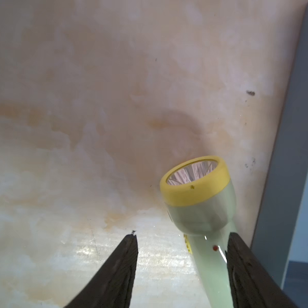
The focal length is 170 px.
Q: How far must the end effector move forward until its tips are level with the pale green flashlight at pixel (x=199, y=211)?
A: 0.7 cm
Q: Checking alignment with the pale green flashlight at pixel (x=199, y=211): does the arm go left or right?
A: Right
